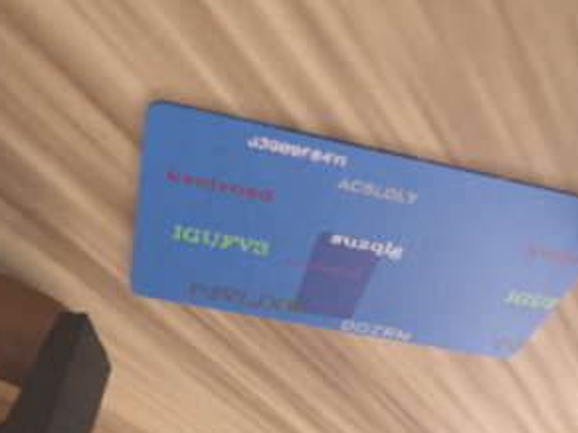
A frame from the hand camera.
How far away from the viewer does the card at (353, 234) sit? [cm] 13.5 centimetres
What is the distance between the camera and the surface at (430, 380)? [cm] 17.4 centimetres
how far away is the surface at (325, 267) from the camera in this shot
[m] 0.143 metres
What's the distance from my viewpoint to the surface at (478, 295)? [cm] 14.5 centimetres
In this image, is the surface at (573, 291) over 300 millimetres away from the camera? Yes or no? No
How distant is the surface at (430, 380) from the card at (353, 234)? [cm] 5.8 centimetres
